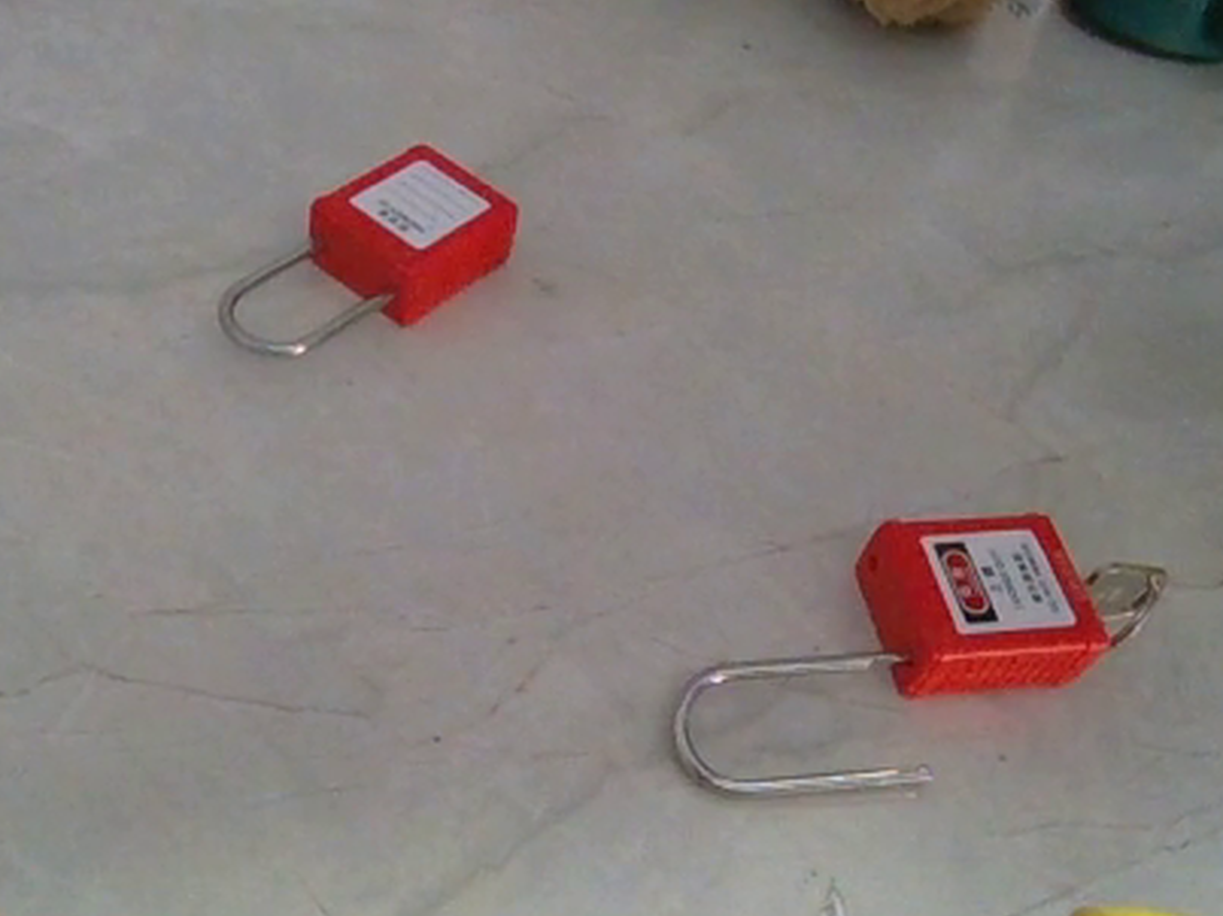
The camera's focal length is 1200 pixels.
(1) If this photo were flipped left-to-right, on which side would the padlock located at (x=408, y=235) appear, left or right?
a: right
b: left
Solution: a: right
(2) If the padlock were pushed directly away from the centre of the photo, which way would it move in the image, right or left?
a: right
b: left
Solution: b: left
